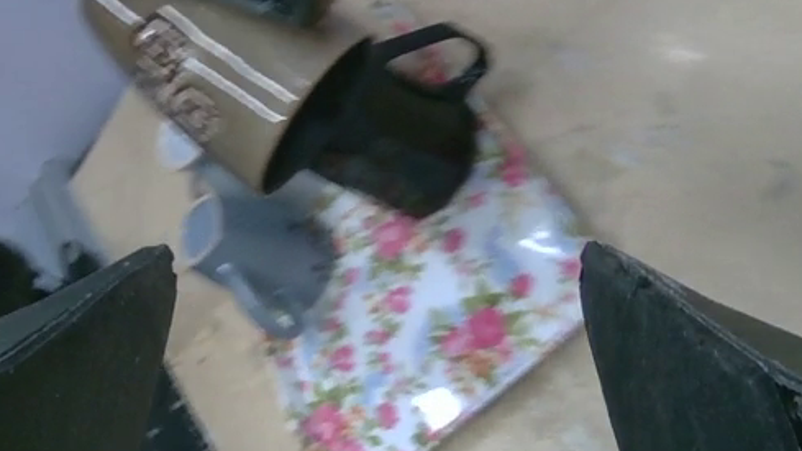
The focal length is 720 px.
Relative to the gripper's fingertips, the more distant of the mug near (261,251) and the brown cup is the mug.
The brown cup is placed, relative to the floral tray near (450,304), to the left in this shot.
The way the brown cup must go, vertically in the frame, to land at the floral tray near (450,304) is down.
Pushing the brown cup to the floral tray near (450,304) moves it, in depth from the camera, farther
